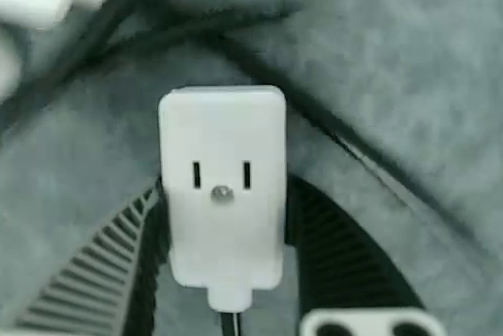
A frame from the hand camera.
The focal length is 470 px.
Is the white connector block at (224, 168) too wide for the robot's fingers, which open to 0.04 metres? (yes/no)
No
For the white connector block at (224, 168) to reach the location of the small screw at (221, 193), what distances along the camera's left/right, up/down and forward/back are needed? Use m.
Left by 0.001 metres, then down by 0.006 metres, then forward by 0.002 metres
